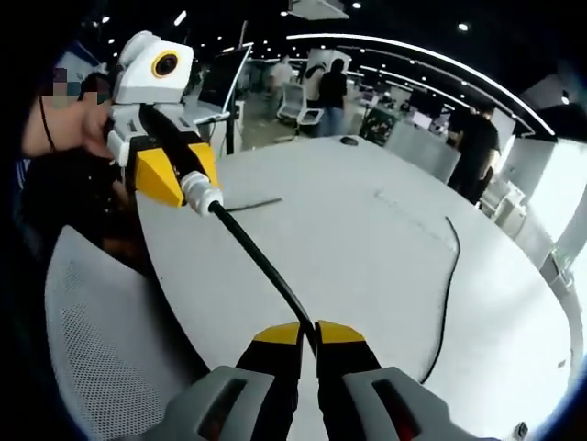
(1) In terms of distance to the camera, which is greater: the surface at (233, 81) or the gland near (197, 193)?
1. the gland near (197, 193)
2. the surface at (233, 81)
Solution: 2
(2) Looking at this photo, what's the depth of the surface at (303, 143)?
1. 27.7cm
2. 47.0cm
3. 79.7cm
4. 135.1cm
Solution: 3
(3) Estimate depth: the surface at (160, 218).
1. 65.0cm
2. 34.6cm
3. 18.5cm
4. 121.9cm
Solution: 2
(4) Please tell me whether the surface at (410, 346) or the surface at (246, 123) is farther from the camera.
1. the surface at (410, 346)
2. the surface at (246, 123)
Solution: 2
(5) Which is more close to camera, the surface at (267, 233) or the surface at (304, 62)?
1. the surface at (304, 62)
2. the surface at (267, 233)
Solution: 2
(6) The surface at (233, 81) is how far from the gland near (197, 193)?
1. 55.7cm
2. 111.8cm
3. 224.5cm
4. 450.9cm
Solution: 1
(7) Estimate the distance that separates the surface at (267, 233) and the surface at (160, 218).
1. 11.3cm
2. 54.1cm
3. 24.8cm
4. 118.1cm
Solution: 3
